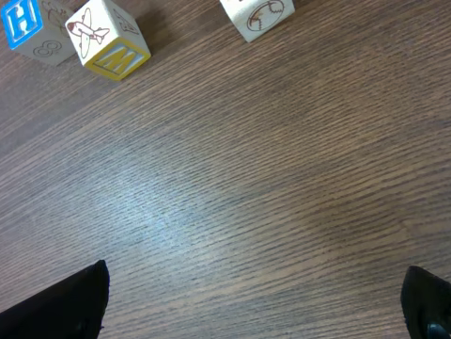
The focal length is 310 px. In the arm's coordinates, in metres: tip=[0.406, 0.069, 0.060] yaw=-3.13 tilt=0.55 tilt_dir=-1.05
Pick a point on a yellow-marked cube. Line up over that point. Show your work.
Yellow-marked cube: pixel (104, 32)
Spot straight below the gripper: (293, 239)
Error right in the picture ≈ -0.103 m
Error up in the picture ≈ 0.113 m
Picture right, in the arm's axes = (cos(yaw), sin(yaw)) = (cos(-3.13), sin(-3.13)) = (-1.000, -0.012)
Picture up, in the arm's axes = (-sin(yaw), cos(yaw)) = (0.012, -1.000)
Move = error right × picture right + error up × picture up = -0.103 × (-1.000, -0.012) + 0.113 × (0.012, -1.000) = (0.104, -0.112) m
New position = tip + move = (0.406, 0.069) + (0.104, -0.112) = (0.510, -0.043) m
Distance to move = √(0.104² + (-0.112)²) = 0.153 m
Lined up before moving (within 0.02 m)? 0.153 ≥ 0.02, so no
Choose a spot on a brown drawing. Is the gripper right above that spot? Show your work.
Brown drawing: pixel (265, 15)
Spot straight below the gripper: (293, 239)
Error right in the picture ≈ -0.013 m
Error up in the picture ≈ 0.116 m
Picture right, in the arm's axes = (cos(yaw), sin(yaw)) = (cos(-3.13), sin(-3.13)) = (-1.000, -0.012)
Picture up, in the arm's axes = (-sin(yaw), cos(yaw)) = (0.012, -1.000)
Move = error right × picture right + error up × picture up = -0.013 × (-1.000, -0.012) + 0.116 × (0.012, -1.000) = (0.014, -0.116) m
New position = tip + move = (0.406, 0.069) + (0.014, -0.116) = (0.420, -0.047) m
Distance to move = √(0.014² + (-0.116)²) = 0.117 m
Lined up (within 0.02 m)? 0.117 ≥ 0.02, so no
